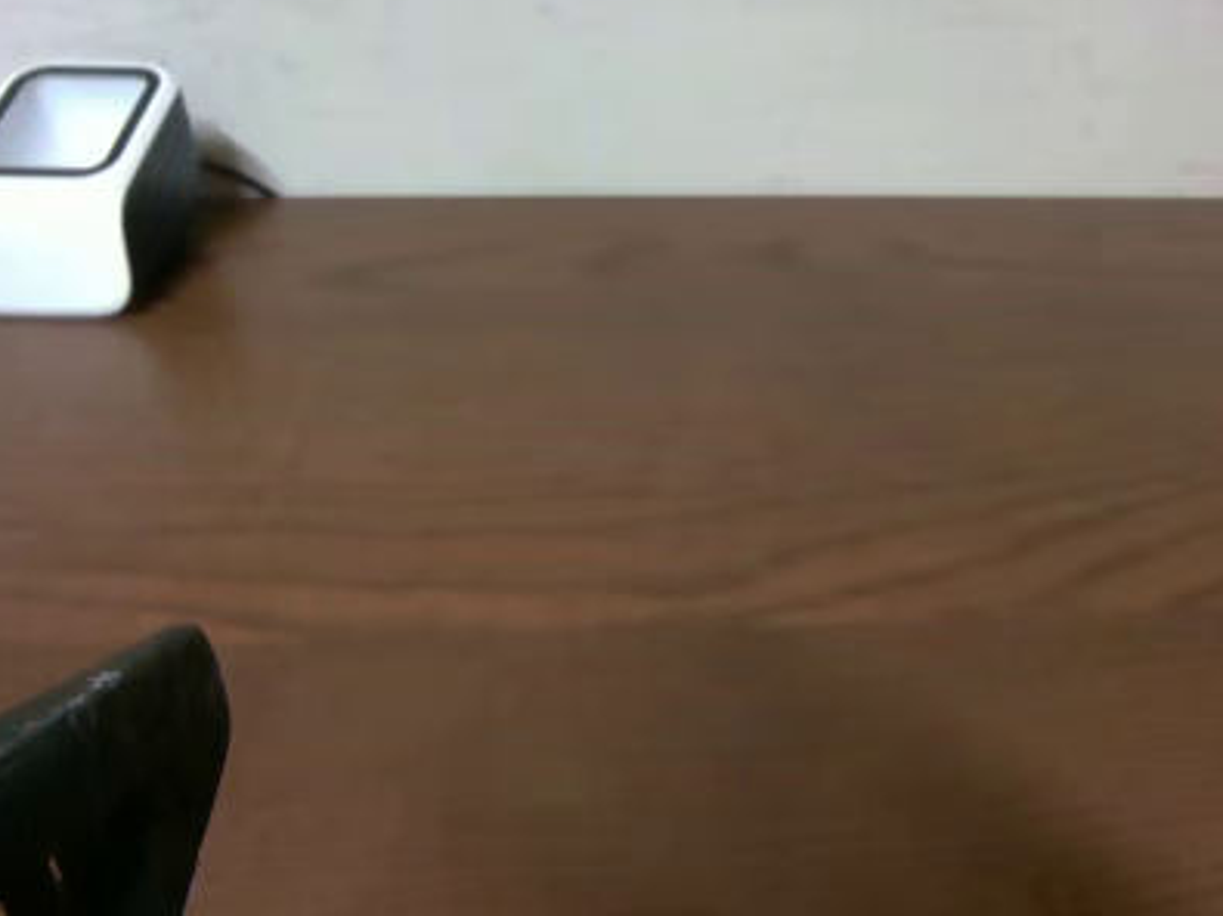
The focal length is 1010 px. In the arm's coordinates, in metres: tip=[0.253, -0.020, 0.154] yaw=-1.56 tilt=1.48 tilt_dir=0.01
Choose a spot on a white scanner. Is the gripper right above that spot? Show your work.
White scanner: at (51, 187)
Where the gripper would land: below the image
Error right in the image ≈ -0.285 m
Error up in the image ≈ 0.334 m
Image right, in the arm's axes = (cos(yaw), sin(yaw)) = (cos(-1.56), sin(-1.56)) = (0.011, -1.000)
Image up, in the arm's axes = (-sin(yaw), cos(yaw)) = (1.000, 0.011)
Move = error right × image right + error up × image up = -0.285 × (0.011, -1.000) + 0.334 × (1.000, 0.011) = (0.331, 0.289) m
Target = tip + move = (0.253, -0.020) + (0.331, 0.289) = (0.584, 0.269) m
Distance to move = √(0.331² + 0.289²) = 0.439 m
Lined up (within 0.02 m)? 0.439 ≥ 0.02, so no
